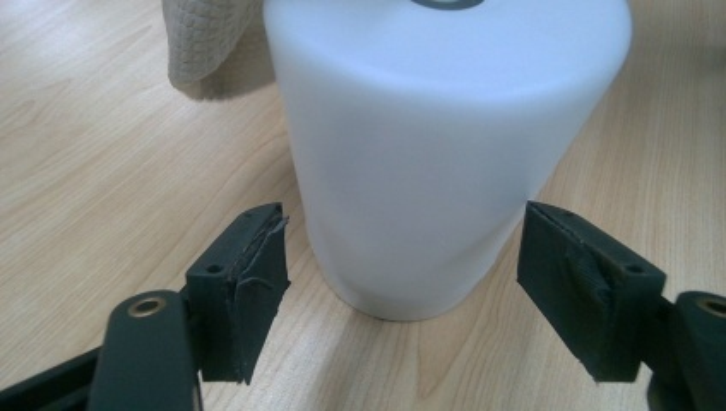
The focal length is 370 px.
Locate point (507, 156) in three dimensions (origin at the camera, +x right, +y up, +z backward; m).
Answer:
(0.034, 0.011, -0.085)

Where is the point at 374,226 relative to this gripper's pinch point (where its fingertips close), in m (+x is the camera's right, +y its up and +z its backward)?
(-0.007, 0.000, 0.001)

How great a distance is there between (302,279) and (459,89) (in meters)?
0.128

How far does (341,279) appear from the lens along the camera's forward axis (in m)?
0.152

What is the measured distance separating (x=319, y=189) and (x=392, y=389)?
0.307ft

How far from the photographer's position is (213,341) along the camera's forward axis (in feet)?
0.237

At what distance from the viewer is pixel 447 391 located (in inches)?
5.72

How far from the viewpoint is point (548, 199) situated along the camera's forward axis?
197 millimetres

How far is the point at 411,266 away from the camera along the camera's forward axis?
0.124 metres

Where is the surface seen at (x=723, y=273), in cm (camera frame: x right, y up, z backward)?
(17.2, -3.3, -17.5)

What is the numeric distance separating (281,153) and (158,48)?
13.9cm

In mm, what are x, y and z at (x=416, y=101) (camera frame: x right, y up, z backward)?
(10, 18, -64)

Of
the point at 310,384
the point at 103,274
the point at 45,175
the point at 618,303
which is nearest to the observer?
the point at 618,303

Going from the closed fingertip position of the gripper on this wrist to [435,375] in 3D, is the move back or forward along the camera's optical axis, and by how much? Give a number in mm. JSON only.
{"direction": "forward", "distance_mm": 36}

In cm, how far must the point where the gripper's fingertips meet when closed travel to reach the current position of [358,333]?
6.7

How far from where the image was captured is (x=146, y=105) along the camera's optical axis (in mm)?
231

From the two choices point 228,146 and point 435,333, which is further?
point 228,146

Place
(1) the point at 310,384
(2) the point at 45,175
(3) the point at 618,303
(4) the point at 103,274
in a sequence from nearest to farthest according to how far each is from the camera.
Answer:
(3) the point at 618,303 → (1) the point at 310,384 → (4) the point at 103,274 → (2) the point at 45,175

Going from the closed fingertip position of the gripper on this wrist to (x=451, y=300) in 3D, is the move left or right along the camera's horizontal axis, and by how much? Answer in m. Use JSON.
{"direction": "right", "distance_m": 0.027}

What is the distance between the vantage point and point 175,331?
0.201 ft

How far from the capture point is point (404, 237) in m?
0.112

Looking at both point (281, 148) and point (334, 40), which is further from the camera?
point (281, 148)

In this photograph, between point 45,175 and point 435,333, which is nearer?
point 435,333

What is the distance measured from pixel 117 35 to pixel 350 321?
273 millimetres

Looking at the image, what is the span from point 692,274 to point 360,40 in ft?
0.657

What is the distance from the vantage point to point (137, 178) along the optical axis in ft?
0.655

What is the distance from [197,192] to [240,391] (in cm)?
10.3
